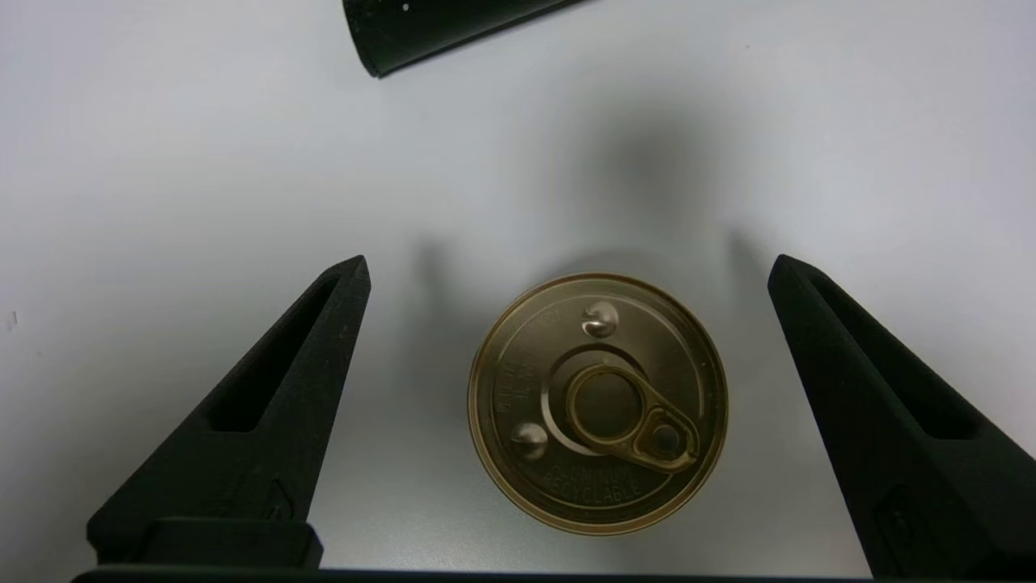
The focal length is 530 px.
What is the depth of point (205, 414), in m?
0.075
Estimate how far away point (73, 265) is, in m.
0.180
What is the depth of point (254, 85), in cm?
18.7
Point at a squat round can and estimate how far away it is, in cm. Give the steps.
Pixel: (599, 383)
Opposite edges: (598, 274), (598, 534)
Apparent span = 534 - 274 = 260 px
Actual span ≈ 6.7 cm
Distance from the camera = focal length × actual span / apparent span = 530 × 6.7 / 260 = 13.7 cm
